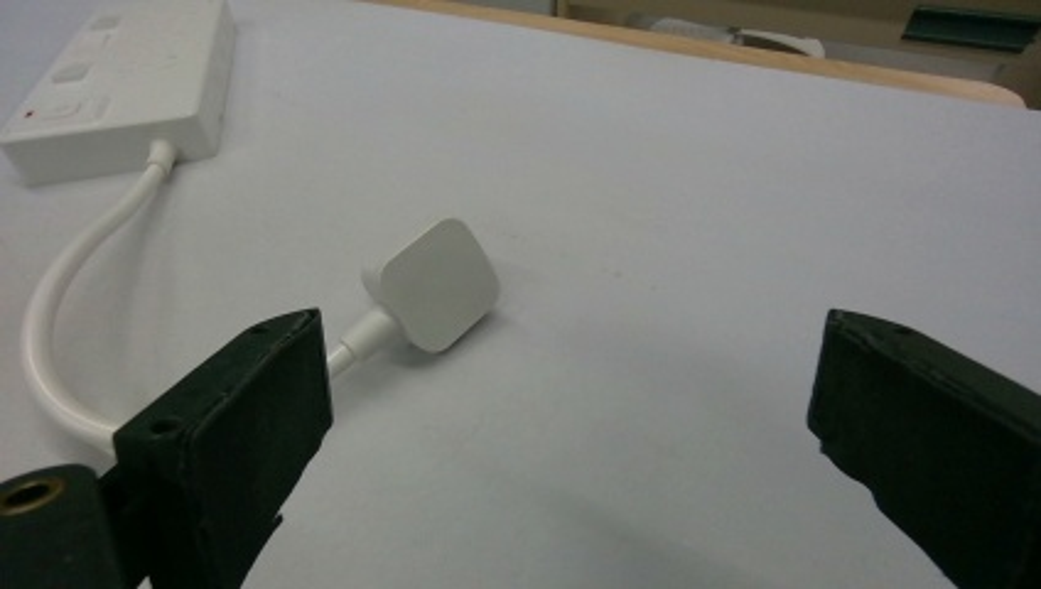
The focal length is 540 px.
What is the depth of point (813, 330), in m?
0.184
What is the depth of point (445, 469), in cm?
14.9
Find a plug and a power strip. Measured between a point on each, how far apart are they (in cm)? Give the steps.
Plug: at (430, 288), depth ≈ 16.8 cm
Power strip: at (131, 92), depth ≈ 27.8 cm
Offset across the image ≈ 20.5 cm
Depth offset = 27.8 - 16.8 = 11.0 cm
Distance = √(offset across the image² + depth offset²) = √(20.5² + 11.0²) = 23.3 cm
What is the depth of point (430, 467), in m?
0.150
